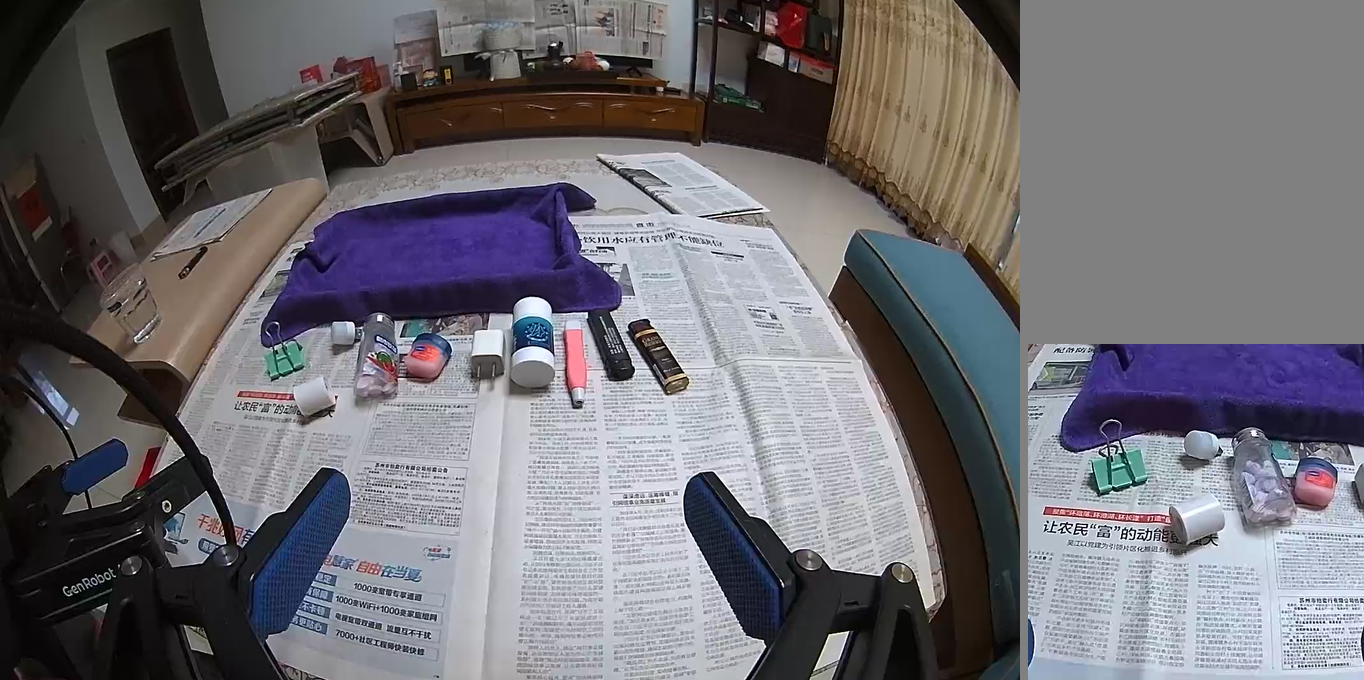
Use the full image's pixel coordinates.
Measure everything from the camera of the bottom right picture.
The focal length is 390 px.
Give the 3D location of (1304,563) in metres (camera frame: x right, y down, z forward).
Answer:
(0.080, 0.038, 0.280)

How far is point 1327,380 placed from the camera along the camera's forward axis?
0.43 metres

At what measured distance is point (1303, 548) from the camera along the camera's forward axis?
0.29 meters

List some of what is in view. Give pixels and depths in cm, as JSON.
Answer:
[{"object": "purple towel", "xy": [1244, 372], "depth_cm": 42.4}]

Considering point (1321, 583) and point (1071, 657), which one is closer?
point (1071, 657)

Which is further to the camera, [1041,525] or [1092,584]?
[1041,525]

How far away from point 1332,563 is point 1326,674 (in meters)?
0.09

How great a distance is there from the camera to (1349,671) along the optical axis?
0.23 meters

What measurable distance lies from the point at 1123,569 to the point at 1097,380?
0.19 meters

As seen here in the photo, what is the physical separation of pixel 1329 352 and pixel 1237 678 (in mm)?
434

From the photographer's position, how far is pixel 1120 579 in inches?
10.36

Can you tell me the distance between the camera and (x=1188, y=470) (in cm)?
33.0

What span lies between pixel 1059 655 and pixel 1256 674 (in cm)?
12.4

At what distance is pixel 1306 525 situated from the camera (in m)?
0.30

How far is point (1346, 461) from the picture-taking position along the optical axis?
1.148ft

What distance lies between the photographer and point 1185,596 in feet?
0.85

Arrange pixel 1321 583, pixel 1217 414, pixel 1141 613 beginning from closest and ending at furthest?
pixel 1141 613, pixel 1321 583, pixel 1217 414

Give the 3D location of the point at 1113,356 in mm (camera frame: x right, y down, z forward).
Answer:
(-86, -161, 379)
